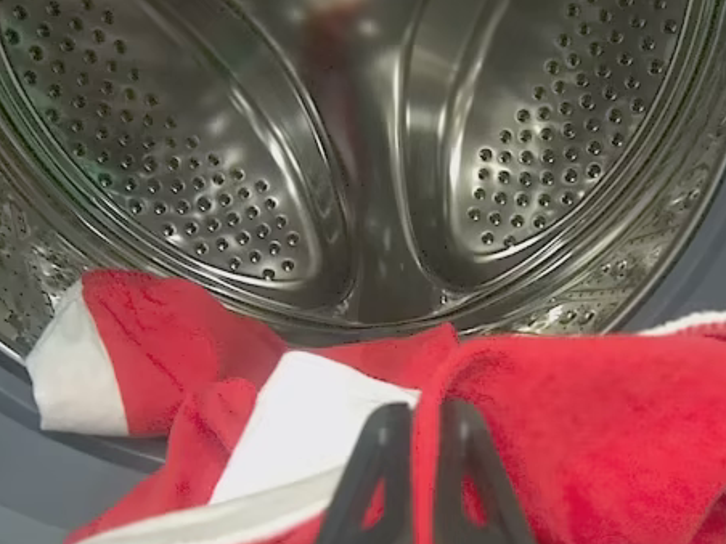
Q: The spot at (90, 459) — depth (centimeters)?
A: Estimated at 25.8 centimeters.
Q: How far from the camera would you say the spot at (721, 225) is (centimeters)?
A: It's roughly 21.2 centimeters from the lens.
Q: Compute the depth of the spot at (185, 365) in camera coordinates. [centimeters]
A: Approximately 27.8 centimeters.
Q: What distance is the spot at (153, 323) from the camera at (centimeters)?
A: It's about 28.3 centimeters away.
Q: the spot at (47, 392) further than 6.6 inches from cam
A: Yes
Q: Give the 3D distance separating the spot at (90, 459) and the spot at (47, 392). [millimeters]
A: approx 26 millimeters
